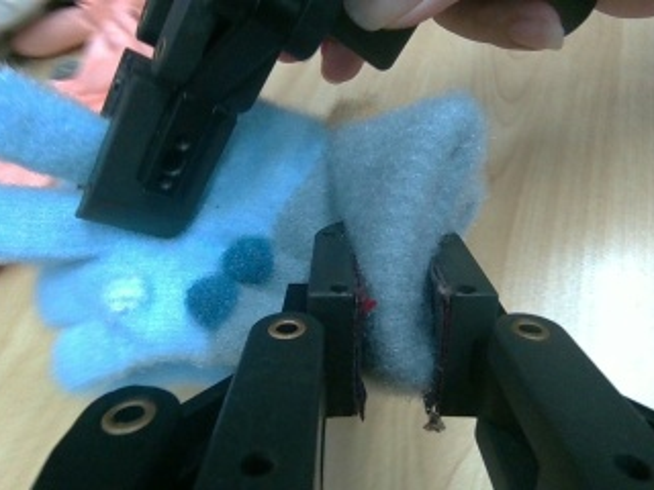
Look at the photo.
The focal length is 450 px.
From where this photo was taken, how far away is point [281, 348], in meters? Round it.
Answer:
0.07 meters
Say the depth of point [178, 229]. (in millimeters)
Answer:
117 millimeters
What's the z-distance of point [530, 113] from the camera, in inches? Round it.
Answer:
8 inches
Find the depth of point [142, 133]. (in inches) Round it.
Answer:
4 inches
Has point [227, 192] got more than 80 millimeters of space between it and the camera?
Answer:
Yes
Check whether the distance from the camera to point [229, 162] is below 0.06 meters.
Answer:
No
